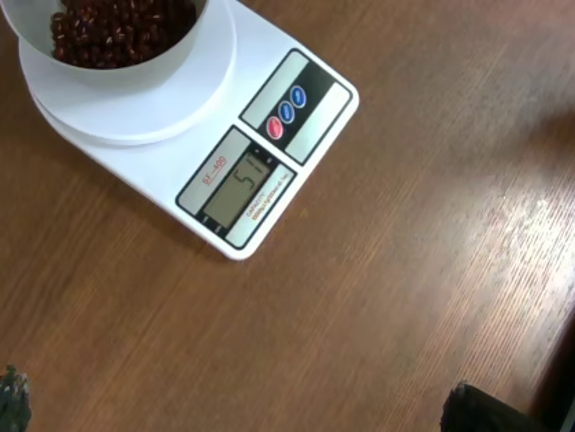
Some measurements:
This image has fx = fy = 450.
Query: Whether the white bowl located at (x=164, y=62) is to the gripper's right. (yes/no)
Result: No
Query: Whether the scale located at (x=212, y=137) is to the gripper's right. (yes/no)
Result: No
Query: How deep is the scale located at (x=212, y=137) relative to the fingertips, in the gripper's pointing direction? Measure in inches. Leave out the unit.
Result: 9.1
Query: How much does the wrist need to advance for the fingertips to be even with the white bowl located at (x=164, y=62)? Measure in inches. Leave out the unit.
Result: 7.8
